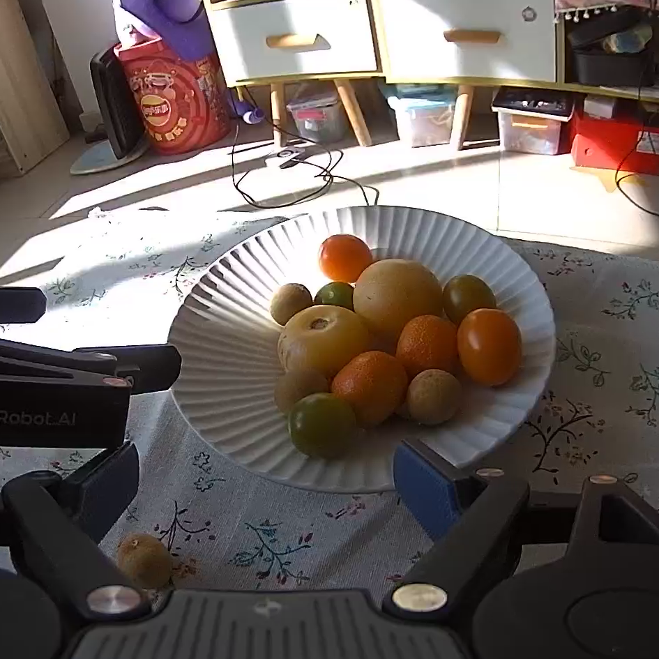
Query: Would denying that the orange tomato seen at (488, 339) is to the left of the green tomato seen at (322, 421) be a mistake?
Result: no
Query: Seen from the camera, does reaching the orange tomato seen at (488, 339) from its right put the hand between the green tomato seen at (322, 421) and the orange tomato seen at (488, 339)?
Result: no
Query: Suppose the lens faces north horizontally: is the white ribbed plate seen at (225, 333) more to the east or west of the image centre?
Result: west
